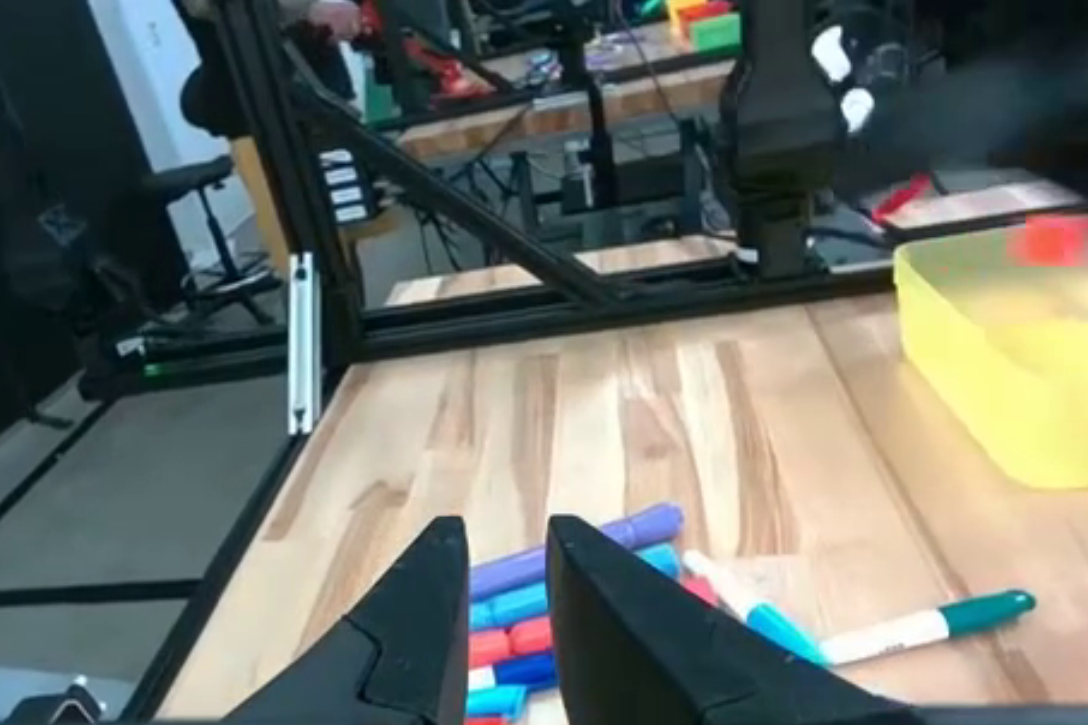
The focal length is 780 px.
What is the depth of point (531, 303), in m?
0.680
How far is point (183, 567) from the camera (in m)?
2.033
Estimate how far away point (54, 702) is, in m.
0.332
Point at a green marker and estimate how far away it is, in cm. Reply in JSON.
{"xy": [969, 618], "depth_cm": 31.6}
